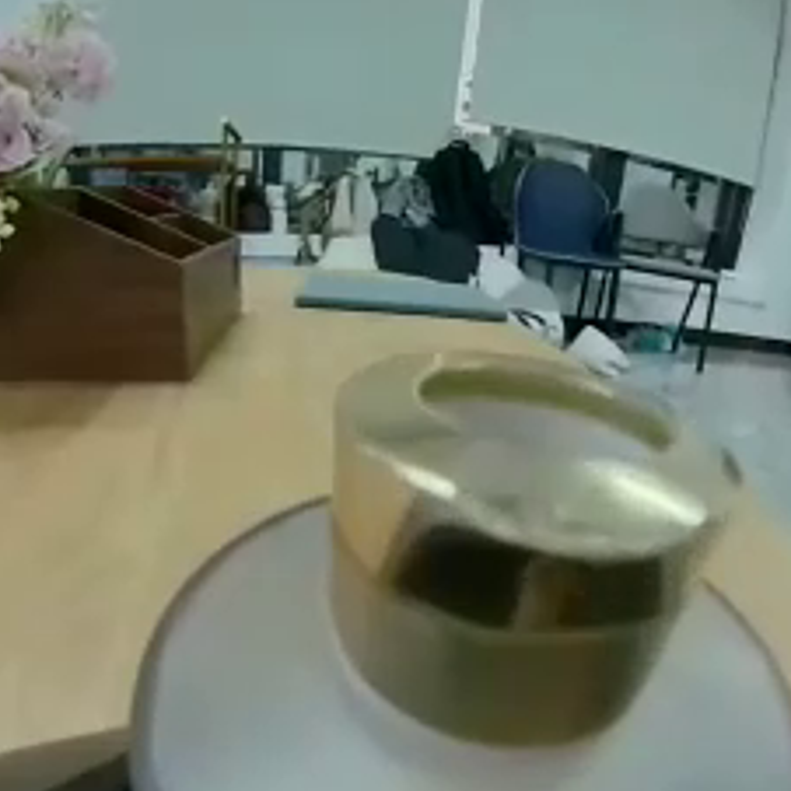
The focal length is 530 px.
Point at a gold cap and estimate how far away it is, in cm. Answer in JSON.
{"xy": [561, 596], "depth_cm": 6.2}
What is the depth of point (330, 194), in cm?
189.2
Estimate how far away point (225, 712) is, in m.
0.07
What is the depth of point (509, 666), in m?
0.06
